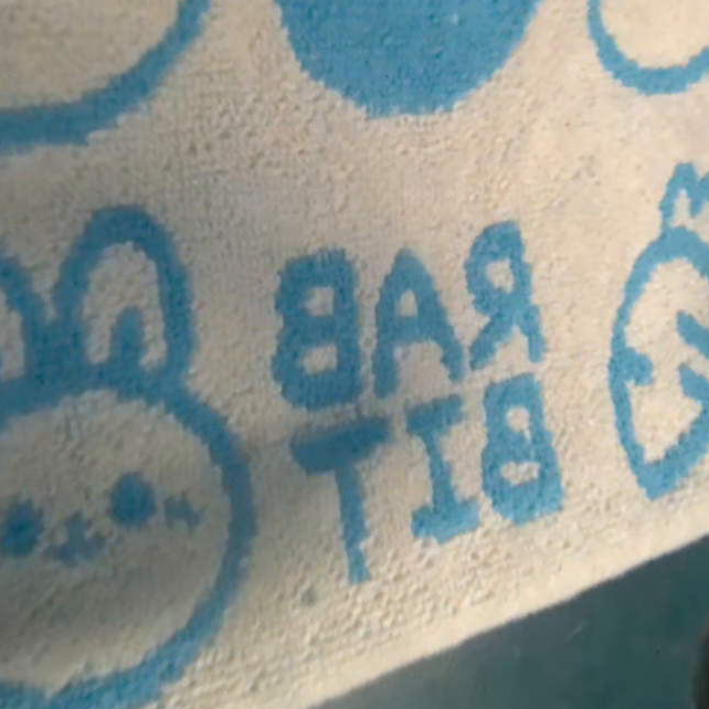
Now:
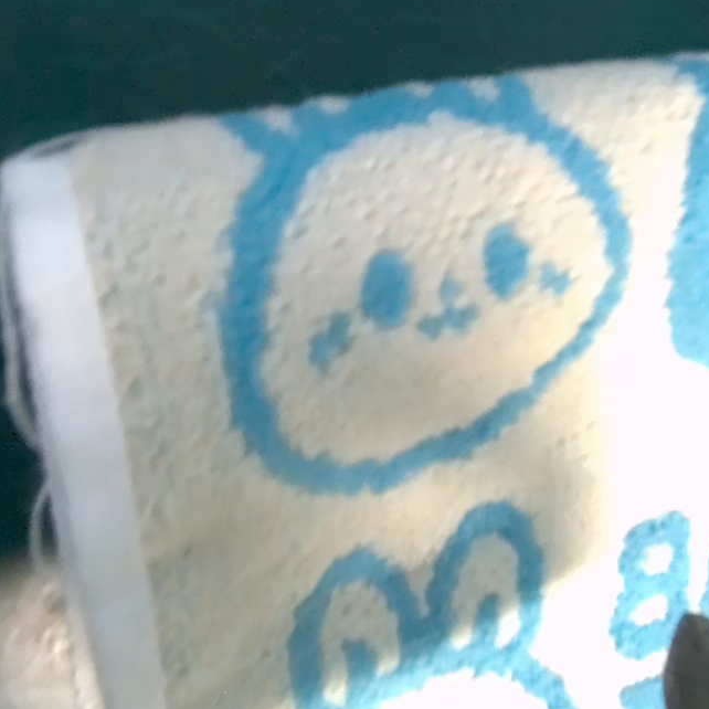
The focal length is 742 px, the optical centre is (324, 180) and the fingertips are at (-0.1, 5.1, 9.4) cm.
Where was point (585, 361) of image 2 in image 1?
[199, 53]
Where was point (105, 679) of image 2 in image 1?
out of view
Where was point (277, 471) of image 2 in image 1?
out of view
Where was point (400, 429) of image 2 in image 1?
out of view
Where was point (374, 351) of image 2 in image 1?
out of view
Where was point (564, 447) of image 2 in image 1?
[197, 156]
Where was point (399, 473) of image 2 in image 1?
out of view
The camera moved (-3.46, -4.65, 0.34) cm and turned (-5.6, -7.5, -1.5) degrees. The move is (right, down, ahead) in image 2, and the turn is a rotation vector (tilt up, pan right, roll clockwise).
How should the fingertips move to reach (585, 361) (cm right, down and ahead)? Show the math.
Match in image 1: (199, 53)
Lens distortion: small
With the camera's turn undone = (199, 53) rotated by (5.6, 7.5, 1.5) degrees = (300, -23)
Shift in y = -23 - 361 = -384 px
Pixels from centre = -23 - 180 = -203 px
Depth = (focal length · move down - pixels from centre · move ahead) / shift = (742 · (-4.65) - (-203) · 0.34) / (-384) = (-3450.3 - (-69.02)) / (-384) = -3381.28 / (-384) = 8.8 cm
Right of the camera = (x - centre x) · depth / focal length = (585 - 324) · 8.8 / 742 = 3.1 cm
Down from the camera = (y - centre y) · depth / focal length = (361 - 180) · 8.8 / 742 = 2.1 cm
Offset = (right, down, depth) - fingertips = (3.1, 2.1, 8.8) - (-0.1, 5.1, 9.4) = (3.2, -3.0, -0.6) cm
Between the fingers? no
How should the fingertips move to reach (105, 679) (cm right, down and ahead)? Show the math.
Match in image 1: out of view, so can't triangulate
Depth by eye ≈ 7.5 cm
Right of the camera ≈ -2.2 cm
Down from the camera ≈ 4.7 cm
Offset = (right, down, depth) - fingertips = (-2.2, 4.7, 7.5) - (-0.1, 5.1, 9.4) = (-2.1, -0.4, -1.9) cm
Between the fingers? maybe
